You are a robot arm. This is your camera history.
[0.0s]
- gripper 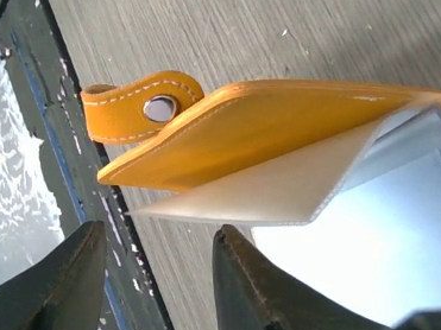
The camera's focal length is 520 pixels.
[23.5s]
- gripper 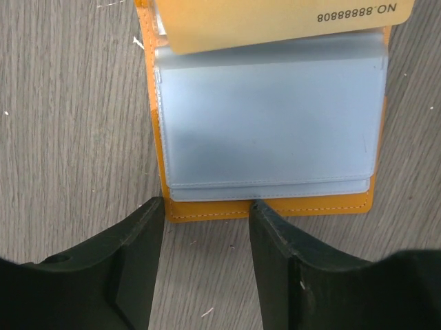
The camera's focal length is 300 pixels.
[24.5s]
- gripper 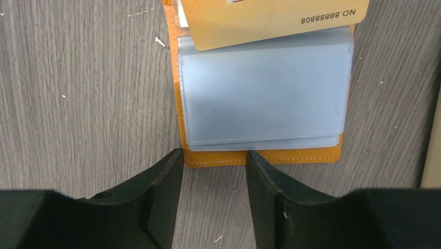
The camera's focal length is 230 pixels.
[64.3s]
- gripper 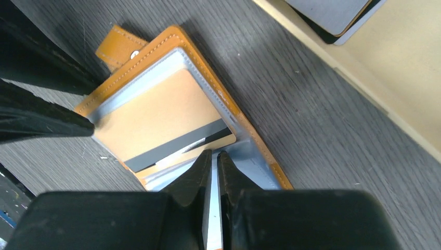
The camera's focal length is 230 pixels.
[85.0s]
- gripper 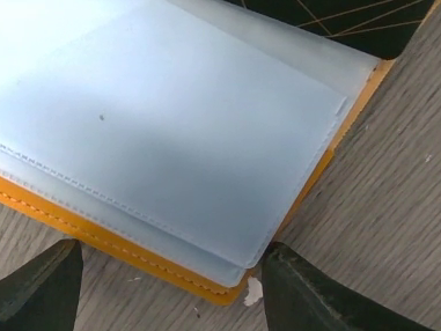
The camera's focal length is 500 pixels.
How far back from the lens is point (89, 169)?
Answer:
Around 127 mm
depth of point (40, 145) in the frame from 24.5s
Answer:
Around 153 mm
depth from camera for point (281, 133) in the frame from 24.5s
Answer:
Around 132 mm
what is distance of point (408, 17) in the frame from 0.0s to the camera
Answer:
Around 164 mm
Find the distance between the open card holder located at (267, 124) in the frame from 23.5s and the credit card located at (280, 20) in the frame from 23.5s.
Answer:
Around 39 mm
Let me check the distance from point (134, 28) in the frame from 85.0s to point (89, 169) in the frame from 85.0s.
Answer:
Around 37 mm
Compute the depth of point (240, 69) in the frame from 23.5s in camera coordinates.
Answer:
Around 118 mm
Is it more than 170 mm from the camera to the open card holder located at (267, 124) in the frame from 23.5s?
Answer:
No
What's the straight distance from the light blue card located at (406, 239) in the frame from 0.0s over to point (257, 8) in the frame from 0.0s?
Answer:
Around 104 mm
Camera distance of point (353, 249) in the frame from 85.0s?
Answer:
Around 149 mm
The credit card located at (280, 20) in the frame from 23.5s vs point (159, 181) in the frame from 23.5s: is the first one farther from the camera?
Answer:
No
